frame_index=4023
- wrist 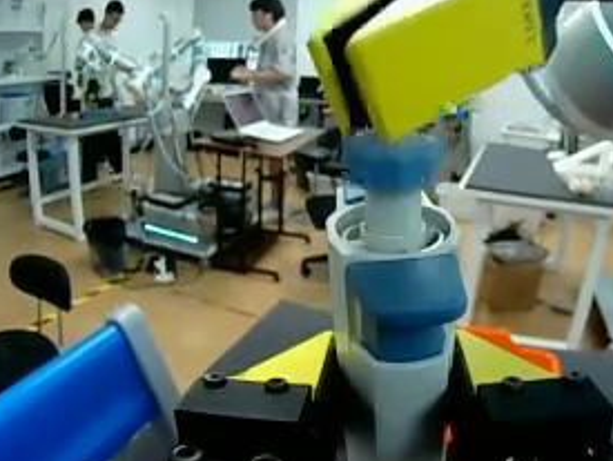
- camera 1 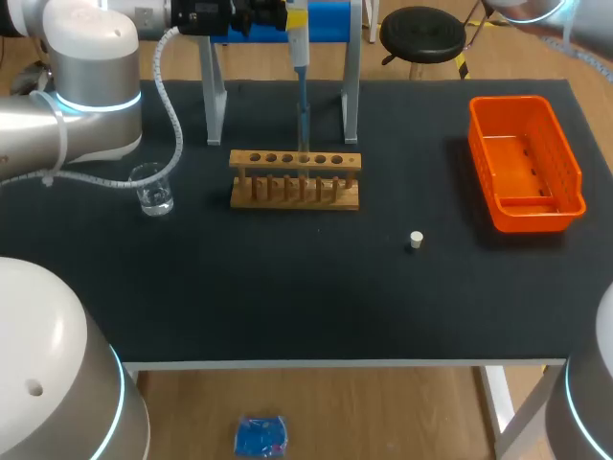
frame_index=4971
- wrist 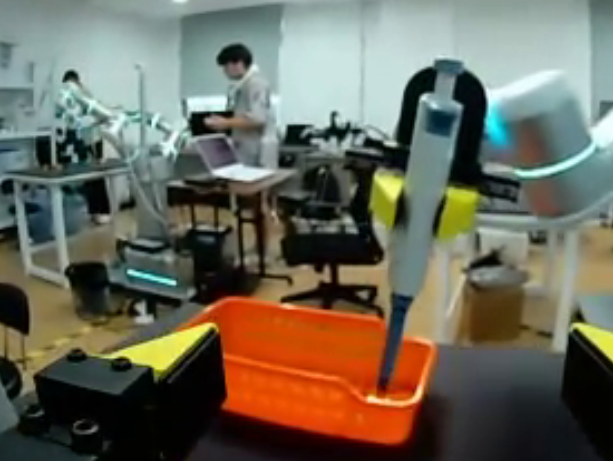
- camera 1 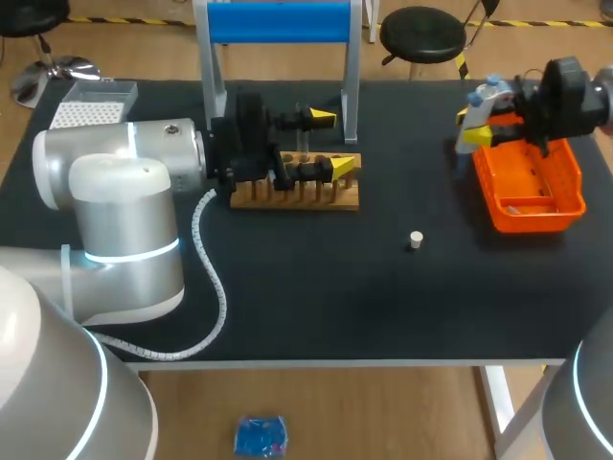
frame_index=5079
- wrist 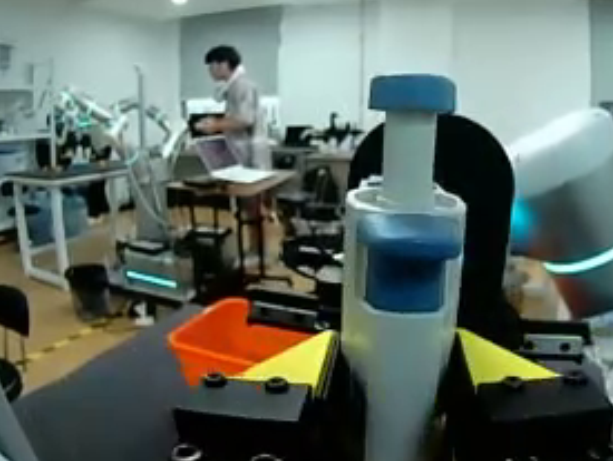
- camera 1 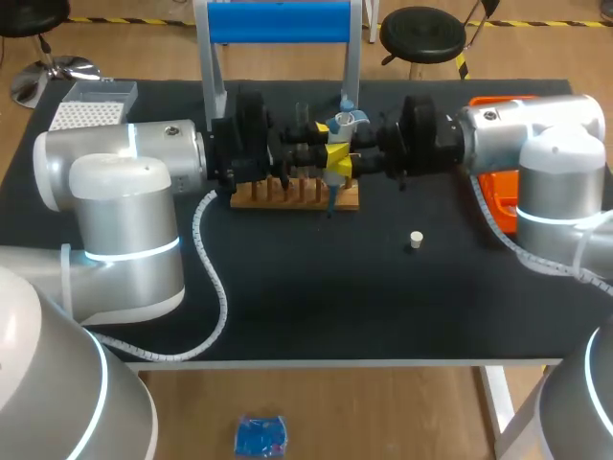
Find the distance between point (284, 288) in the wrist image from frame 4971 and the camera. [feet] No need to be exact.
10
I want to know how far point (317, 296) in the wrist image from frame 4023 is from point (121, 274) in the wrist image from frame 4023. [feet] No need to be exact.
4
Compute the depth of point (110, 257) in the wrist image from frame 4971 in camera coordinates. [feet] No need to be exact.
12
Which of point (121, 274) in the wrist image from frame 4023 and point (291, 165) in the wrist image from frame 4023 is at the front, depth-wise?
point (121, 274) in the wrist image from frame 4023
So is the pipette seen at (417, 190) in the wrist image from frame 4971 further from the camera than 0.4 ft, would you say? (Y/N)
Y
